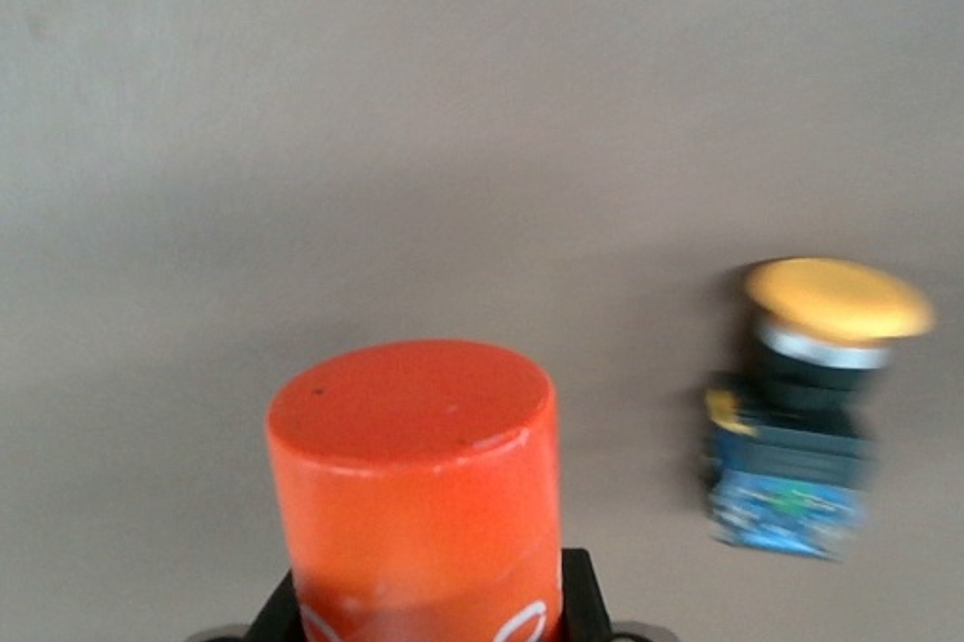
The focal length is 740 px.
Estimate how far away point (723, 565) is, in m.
0.237
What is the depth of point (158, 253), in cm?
21.4
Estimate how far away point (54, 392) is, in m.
0.234
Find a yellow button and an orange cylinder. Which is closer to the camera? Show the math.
Yellow button: pixel (837, 301), depth ≈ 17.8 cm
Orange cylinder: pixel (412, 447), depth ≈ 10.5 cm
Compare the depths: 10.5 < 17.8
Closer: orange cylinder
